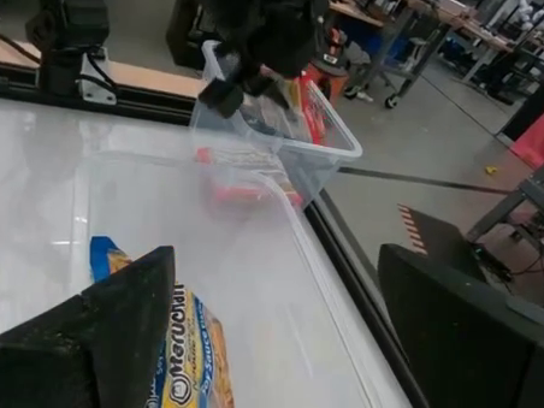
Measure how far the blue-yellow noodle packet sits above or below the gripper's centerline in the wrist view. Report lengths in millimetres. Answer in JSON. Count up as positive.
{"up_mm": -169}
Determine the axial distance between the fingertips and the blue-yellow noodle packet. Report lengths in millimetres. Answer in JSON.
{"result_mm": 116}
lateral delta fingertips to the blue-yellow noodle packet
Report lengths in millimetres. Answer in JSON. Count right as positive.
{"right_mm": -44}
